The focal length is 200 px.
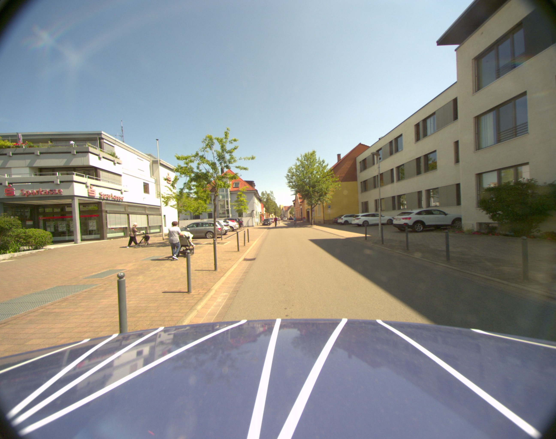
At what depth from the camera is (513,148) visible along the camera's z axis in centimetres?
936

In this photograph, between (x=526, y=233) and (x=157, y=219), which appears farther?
(x=157, y=219)

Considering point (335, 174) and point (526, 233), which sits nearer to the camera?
point (526, 233)

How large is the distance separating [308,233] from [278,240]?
482cm

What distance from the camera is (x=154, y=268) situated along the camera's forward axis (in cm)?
715

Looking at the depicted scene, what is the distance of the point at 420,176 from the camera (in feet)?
61.7

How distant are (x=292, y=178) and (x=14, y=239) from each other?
2743cm

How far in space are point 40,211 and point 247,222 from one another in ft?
82.1

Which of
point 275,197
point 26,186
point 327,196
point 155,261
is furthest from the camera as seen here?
point 275,197

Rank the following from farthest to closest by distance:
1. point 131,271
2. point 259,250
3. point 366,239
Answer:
point 366,239, point 259,250, point 131,271

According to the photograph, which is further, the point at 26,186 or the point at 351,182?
the point at 351,182

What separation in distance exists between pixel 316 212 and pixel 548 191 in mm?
31624

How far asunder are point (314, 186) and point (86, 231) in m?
26.7

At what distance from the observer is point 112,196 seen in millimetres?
17135

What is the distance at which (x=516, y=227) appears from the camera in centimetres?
836

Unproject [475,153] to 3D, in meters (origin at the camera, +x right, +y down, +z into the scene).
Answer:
(11.26, -3.89, 11.20)

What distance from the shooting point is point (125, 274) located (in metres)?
6.26

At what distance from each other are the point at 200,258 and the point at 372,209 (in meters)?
26.5

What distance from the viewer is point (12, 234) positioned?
1039cm

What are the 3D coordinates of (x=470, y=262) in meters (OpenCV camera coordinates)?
(5.83, 1.24, 5.94)

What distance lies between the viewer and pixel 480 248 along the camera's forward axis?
767 cm

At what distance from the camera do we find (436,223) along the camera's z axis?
13.0 m

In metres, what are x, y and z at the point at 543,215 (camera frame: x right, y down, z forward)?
(10.42, -0.24, 7.70)
